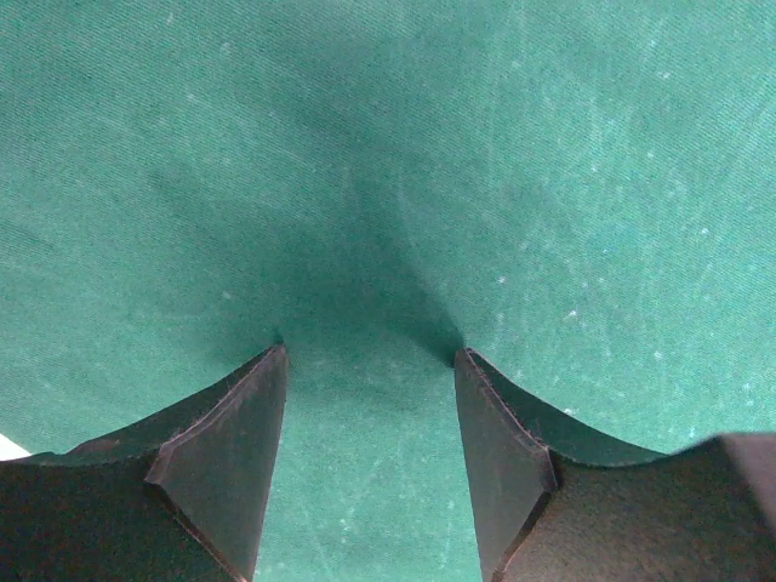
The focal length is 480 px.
Query: How far is the dark green cloth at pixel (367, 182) from where the fingertips are? Report lengths in inches. A rough figure will do. Use a full sentence.
Result: The separation between the fingertips and the dark green cloth measures 2 in.
